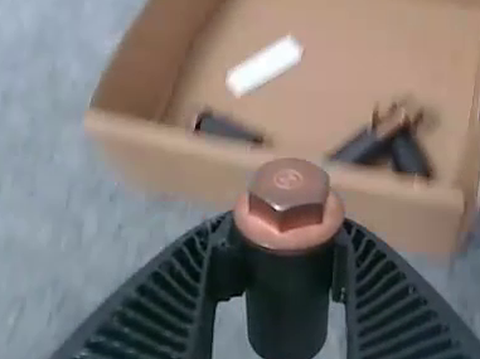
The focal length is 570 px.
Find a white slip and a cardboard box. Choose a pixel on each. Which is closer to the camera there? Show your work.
White slip: pixel (265, 63), depth: about 37.2 cm
Cardboard box: pixel (155, 150), depth: about 27.6 cm
Compare the depths: 27.6 < 37.2
Answer: cardboard box
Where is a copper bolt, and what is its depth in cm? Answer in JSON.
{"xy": [287, 203], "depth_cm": 11.1}
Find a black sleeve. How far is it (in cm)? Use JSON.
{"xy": [285, 315], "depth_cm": 12.2}
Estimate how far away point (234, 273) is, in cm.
11.7
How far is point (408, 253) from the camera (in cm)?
29.0
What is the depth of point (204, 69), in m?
0.374
